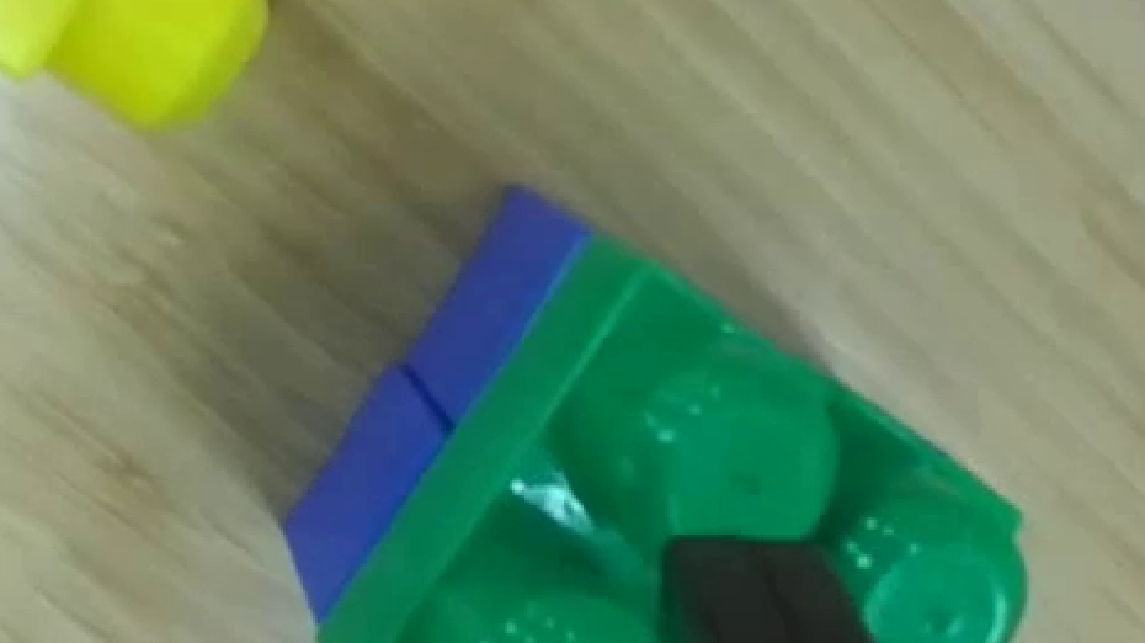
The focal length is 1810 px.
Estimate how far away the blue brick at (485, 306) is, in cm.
23.9
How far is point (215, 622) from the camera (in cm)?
27.6
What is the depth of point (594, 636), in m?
0.198
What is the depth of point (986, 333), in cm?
28.3
